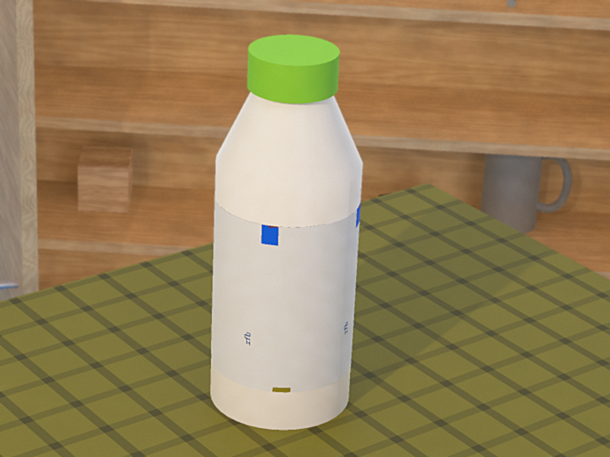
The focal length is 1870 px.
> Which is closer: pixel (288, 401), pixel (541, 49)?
pixel (288, 401)
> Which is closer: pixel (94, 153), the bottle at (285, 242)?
bottle at (285, 242)
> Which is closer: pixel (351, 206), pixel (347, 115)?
pixel (351, 206)
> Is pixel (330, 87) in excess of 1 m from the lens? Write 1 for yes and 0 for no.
0
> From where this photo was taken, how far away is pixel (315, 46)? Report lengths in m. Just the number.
0.618
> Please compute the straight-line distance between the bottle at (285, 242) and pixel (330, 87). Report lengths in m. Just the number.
0.053
